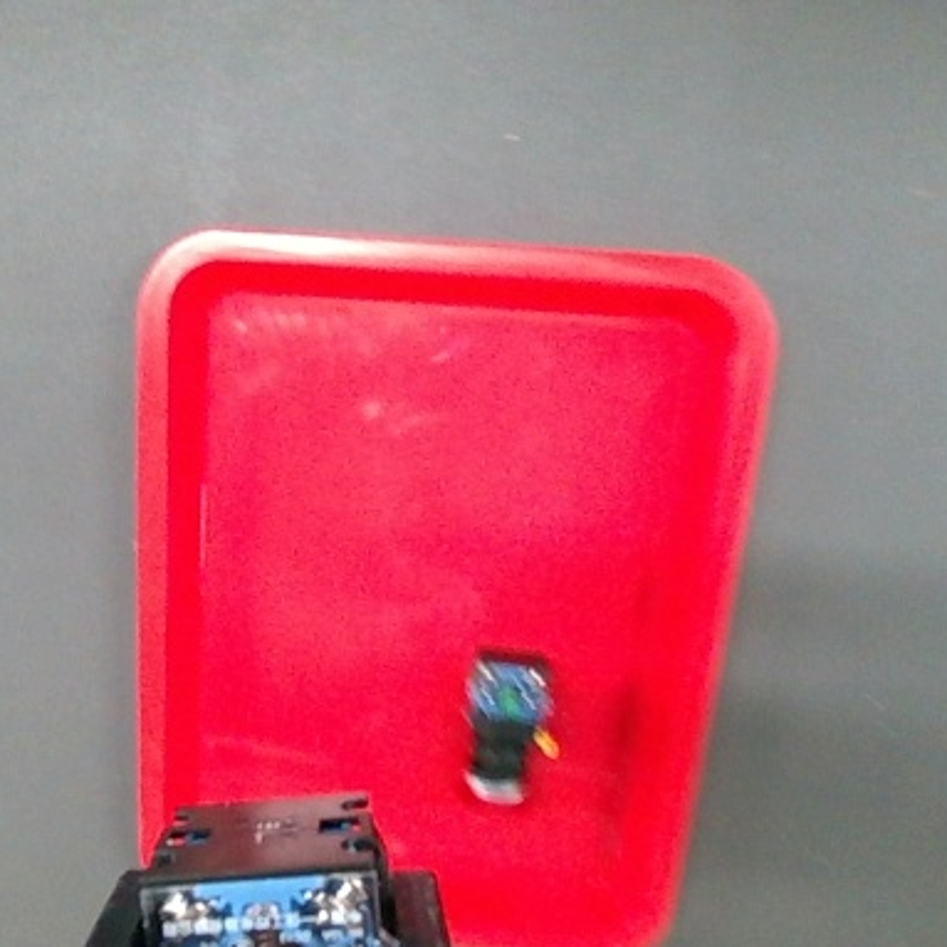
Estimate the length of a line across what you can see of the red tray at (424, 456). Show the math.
Real span: about 26.7 cm
Opposite edges: (140, 580), (728, 615)
Span in the image = sqrt((728 - 140)^2 + (615 - 580)^2) = 589 px
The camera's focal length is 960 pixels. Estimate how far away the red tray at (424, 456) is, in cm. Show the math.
Distance from the camera = focal length * real span / span in the image = 960 * 26.7 / 589 = 43.5 cm
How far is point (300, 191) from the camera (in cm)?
41.4
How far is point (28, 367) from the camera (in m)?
0.451
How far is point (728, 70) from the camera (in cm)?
38.2
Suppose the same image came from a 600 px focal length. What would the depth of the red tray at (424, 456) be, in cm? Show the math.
Distance from the camera = focal length * real span / span in the image = 600 * 26.7 / 589 = 27.2 cm
